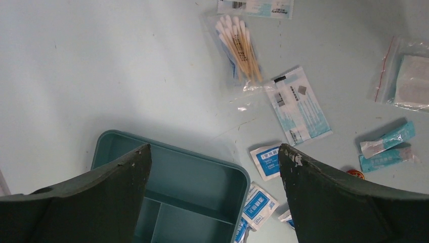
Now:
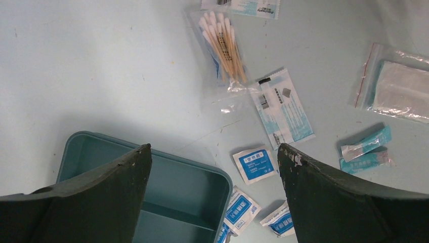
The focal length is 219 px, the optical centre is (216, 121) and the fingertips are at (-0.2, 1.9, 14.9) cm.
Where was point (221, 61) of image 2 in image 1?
[237, 62]
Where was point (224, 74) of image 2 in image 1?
[240, 74]
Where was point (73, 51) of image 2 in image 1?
[102, 59]
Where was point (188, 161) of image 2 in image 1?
[208, 157]
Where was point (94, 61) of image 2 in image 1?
[120, 66]
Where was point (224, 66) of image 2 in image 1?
[240, 66]
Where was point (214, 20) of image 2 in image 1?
[229, 23]
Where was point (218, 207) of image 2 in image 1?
[236, 202]
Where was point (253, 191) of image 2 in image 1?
[270, 187]
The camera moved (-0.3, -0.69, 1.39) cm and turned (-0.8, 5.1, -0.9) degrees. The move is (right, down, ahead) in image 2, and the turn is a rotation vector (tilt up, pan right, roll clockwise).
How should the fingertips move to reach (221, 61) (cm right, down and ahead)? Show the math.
Same point in image 1: (237, 62)
Lens distortion: small
Without the rotation = (237, 62) rotated by (0.8, -5.1, 0.9) degrees = (218, 59)
Disparity in x = 218 - 221 = -3 px, too small to triangulate
Depth ~ 28.2 cm
Right of the camera = (x - centre x) * depth / focal length = (221 - 216) * 28.2 / 219 = 0.6 cm
Down from the camera = (y - centre y) * depth / focal length = (61 - 121) * 28.2 / 219 = -7.7 cm
From the fingertips = (right, down, depth) - fingertips = (0.6, -7.7, 28.2) - (-0.2, 1.9, 14.9) = (0.8, -9.6, 13.3) cm
Would closing now pinch that exact spot? no
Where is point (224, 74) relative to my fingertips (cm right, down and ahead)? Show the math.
Same point in image 1: (240, 74)
Lens distortion: small
Without the rotation = (240, 74) rotated by (0.8, -5.1, 0.9) degrees = (221, 71)
Disparity in x = 221 - 224 = -3 px, too small to triangulate
Depth ~ 29.1 cm
Right of the camera = (x - centre x) * depth / focal length = (224 - 216) * 29.1 / 219 = 1.1 cm
Down from the camera = (y - centre y) * depth / focal length = (74 - 121) * 29.1 / 219 = -6.2 cm
From the fingertips = (right, down, depth) - fingertips = (1.1, -6.2, 29.1) - (-0.2, 1.9, 14.9) = (1.3, -8.1, 14.2) cm
Would closing now pinch that exact spot? no
